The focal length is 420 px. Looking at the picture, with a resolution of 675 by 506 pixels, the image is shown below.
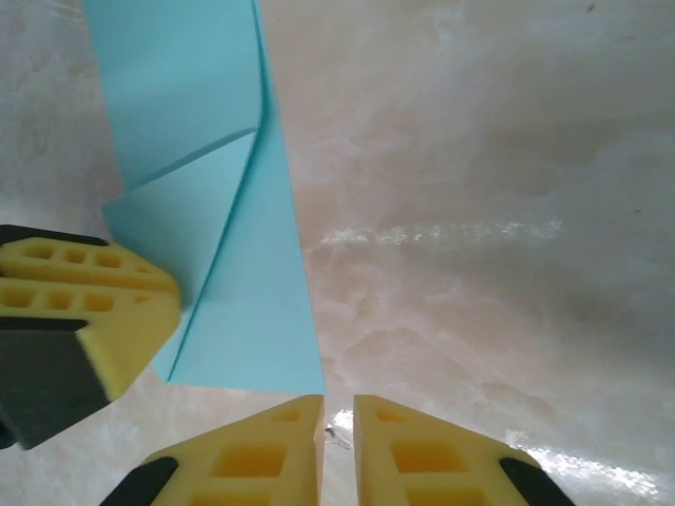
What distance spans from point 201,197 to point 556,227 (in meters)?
0.131

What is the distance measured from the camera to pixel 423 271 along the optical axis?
0.128 meters

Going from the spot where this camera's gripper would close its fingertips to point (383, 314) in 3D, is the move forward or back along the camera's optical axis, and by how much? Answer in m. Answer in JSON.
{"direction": "forward", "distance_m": 0.043}

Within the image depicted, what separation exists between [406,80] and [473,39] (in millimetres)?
21

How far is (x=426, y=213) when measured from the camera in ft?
0.410

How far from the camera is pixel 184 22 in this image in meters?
0.165

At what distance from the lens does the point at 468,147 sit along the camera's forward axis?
0.116 m

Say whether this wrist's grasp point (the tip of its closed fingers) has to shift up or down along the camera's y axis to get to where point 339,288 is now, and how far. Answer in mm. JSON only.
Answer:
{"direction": "up", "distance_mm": 25}

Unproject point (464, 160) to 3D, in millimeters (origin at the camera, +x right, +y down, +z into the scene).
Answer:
(36, -27, 117)

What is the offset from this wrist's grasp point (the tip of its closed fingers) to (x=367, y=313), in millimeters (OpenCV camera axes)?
(9, -17, 46)

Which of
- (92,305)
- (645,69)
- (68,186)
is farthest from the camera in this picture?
(68,186)

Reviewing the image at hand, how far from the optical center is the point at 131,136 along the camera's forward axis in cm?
19.1

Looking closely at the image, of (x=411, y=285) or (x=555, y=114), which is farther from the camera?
(x=411, y=285)

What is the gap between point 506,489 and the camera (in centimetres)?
5.5

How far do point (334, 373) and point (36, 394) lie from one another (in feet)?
0.299

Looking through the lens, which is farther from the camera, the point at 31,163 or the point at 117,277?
the point at 31,163

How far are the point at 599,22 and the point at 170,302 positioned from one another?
158 mm

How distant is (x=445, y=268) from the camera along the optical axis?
0.124 meters

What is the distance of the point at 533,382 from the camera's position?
0.115 metres

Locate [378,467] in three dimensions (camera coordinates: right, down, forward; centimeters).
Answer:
(0.6, 3.1, 6.1)

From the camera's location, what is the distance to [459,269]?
0.122 meters

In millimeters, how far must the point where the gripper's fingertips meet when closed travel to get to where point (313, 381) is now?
63

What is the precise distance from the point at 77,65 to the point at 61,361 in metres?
0.161

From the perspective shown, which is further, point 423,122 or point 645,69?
point 423,122

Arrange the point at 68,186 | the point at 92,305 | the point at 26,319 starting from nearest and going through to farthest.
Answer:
the point at 26,319 < the point at 92,305 < the point at 68,186

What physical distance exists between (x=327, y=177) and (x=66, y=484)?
282 millimetres

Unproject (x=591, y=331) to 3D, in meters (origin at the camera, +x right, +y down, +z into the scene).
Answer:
(0.066, 0.019, 0.107)
